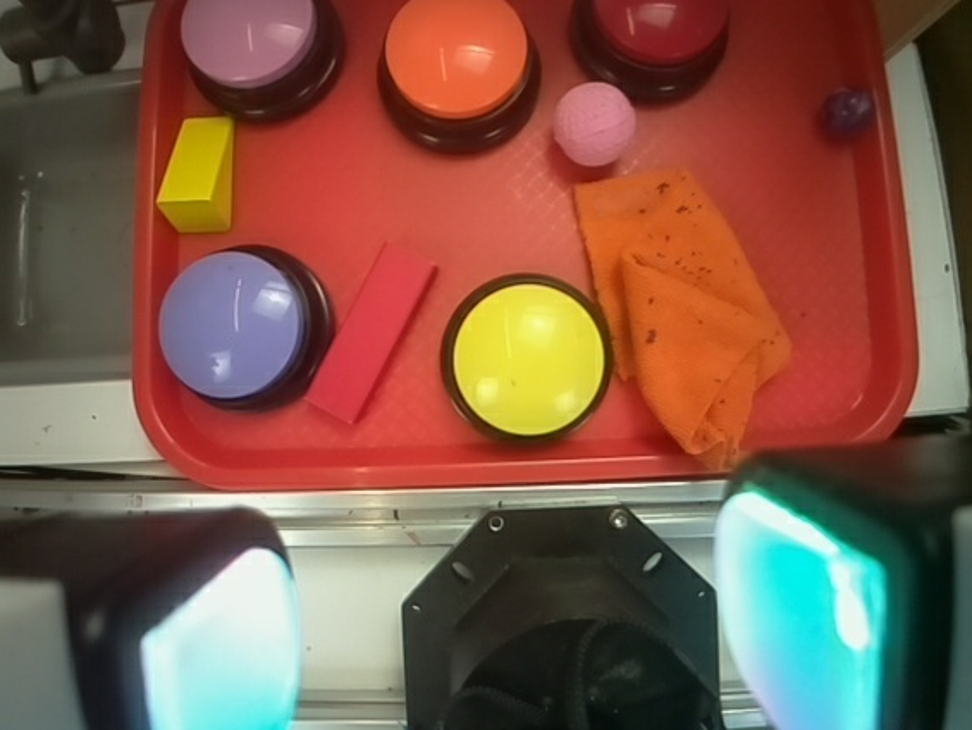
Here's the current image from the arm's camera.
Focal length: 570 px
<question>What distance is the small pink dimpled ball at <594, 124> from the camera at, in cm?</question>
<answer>27.5 cm</answer>
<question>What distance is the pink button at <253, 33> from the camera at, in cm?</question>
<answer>27.2 cm</answer>
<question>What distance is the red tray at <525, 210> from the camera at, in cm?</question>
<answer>29.7 cm</answer>
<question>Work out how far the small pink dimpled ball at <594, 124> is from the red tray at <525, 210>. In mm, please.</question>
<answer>55 mm</answer>
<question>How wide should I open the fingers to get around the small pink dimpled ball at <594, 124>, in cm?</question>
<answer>4.1 cm</answer>
